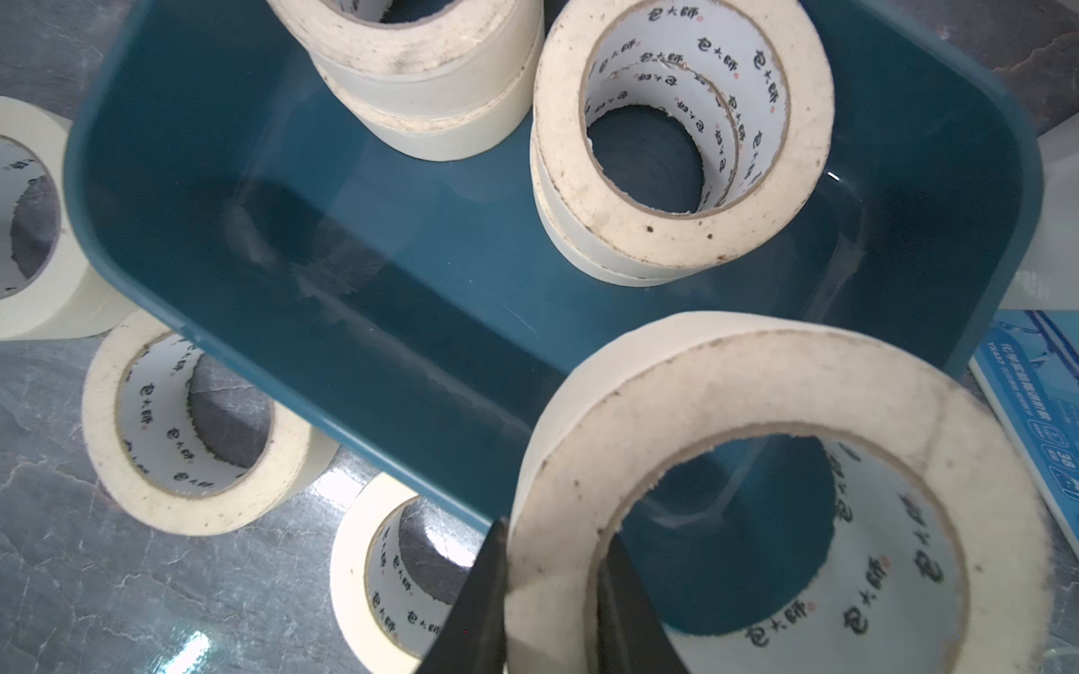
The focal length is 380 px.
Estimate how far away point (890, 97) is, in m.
0.168
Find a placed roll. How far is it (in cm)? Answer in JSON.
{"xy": [728, 64], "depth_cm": 16.2}
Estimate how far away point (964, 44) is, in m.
0.222
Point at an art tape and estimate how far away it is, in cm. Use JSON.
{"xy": [429, 76], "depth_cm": 15.1}
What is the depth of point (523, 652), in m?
0.083
